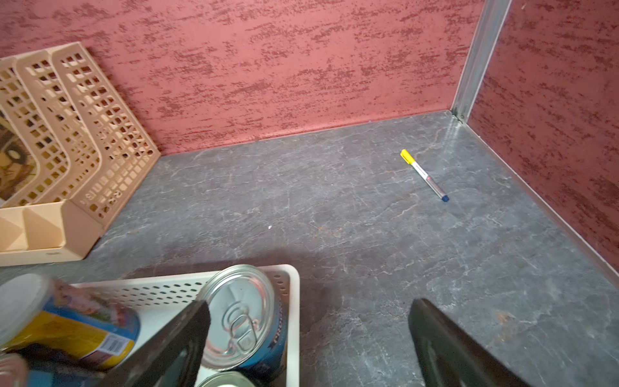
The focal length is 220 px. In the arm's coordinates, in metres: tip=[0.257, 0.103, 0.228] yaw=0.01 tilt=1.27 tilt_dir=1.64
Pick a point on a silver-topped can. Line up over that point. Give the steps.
Silver-topped can: pixel (248, 331)
Going straight down, the gripper lands at: (340, 384)
Error right in the picture ≈ -0.072 m
Error up in the picture ≈ 0.023 m
Picture right, in the arm's axes = (cos(yaw), sin(yaw)) = (cos(0.01), sin(0.01)) = (1.000, 0.010)
Picture up, in the arm's axes = (-sin(yaw), cos(yaw)) = (-0.010, 1.000)
Move = error right × picture right + error up × picture up = -0.072 × (1.000, 0.010) + 0.023 × (-0.010, 1.000) = (-0.072, 0.022) m
Goal = tip + move = (0.257, 0.103) + (-0.072, 0.022) = (0.185, 0.125) m
Distance to move = √((-0.072)² + 0.022²) = 0.075 m
Lined up already (within 0.02 m)? 0.075 ≥ 0.02, so no
